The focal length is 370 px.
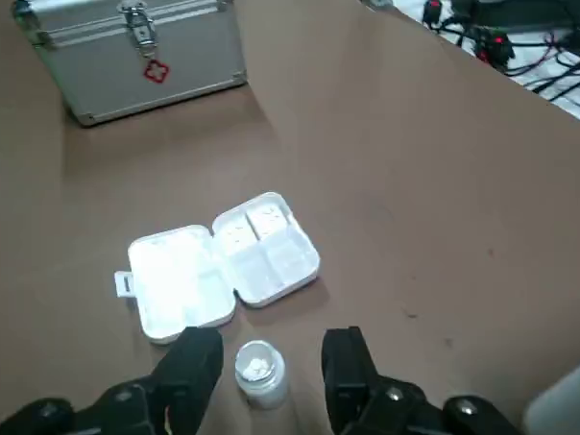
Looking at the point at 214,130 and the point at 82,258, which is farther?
the point at 214,130

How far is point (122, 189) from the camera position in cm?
43.5

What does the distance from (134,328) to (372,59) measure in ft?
1.70

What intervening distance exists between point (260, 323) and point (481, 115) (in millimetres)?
385

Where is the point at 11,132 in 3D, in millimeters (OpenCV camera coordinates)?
(-400, -123, 537)

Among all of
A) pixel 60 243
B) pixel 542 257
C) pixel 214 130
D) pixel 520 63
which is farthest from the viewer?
pixel 520 63

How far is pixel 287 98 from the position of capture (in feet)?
1.76

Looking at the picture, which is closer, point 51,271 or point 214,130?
point 51,271

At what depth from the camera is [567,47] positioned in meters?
0.57

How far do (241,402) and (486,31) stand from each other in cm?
64.5

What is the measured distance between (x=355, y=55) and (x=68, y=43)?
16.04 inches

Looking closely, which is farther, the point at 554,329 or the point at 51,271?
the point at 51,271

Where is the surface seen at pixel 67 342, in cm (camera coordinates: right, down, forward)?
(-18.7, 10.5, 31.1)

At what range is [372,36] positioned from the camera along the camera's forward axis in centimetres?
64.6

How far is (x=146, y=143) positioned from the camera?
19.38 inches

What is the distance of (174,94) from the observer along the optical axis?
1.751 feet

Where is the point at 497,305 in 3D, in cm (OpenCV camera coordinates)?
(17.2, 7.3, 30.0)

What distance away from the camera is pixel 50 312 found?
33.2cm

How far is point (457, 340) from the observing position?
11.19 inches

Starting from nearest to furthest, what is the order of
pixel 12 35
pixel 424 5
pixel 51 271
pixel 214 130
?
pixel 51 271 < pixel 214 130 < pixel 424 5 < pixel 12 35

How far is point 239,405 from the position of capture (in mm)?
266

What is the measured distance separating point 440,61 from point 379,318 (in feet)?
1.48

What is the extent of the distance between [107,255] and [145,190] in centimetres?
9.3
